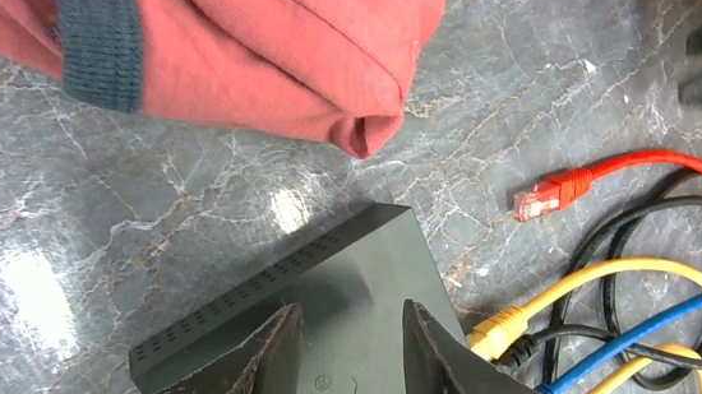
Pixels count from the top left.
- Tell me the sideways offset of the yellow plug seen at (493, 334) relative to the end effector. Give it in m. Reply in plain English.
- The horizontal offset in the image from the tool tip to the yellow plug seen at (493, 334) is 0.058 m right.
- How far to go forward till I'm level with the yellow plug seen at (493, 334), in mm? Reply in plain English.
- The gripper's remaining advance to be level with the yellow plug seen at (493, 334) is 22 mm.
